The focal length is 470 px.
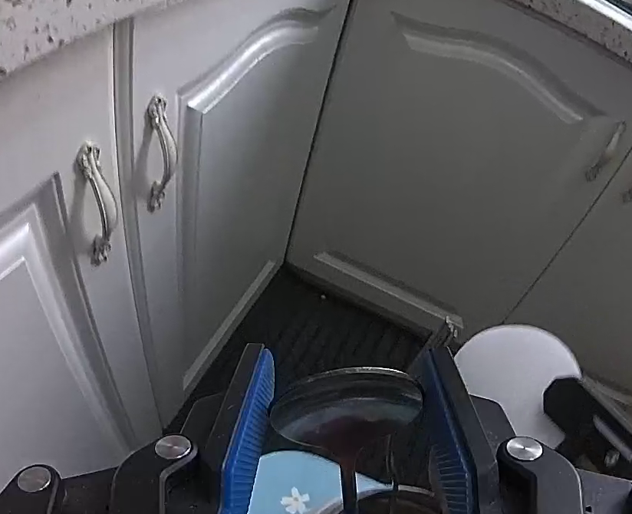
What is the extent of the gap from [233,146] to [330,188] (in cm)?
36.3

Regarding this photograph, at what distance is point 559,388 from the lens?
0.500 feet

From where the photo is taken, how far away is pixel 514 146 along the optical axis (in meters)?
0.64

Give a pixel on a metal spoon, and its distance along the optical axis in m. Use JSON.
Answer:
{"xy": [351, 413], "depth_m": 0.111}

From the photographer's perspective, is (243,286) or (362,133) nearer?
(362,133)

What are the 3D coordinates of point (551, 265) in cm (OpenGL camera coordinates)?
(40.2, -1.5, -74.0)

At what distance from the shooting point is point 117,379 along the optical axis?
467 millimetres

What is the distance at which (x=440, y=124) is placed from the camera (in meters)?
0.67

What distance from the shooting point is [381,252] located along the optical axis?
2.920 ft

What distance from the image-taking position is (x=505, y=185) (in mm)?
688

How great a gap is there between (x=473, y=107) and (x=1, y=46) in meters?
0.61

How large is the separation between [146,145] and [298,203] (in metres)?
0.57

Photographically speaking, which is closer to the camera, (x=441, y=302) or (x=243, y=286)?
(x=243, y=286)

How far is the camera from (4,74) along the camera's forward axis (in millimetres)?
164

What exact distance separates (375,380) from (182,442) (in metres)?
0.05

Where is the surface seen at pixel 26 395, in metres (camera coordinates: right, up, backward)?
(-0.227, -0.108, -0.308)

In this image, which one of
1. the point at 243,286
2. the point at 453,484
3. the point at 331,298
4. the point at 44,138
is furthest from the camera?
the point at 331,298

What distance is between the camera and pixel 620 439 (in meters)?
0.13
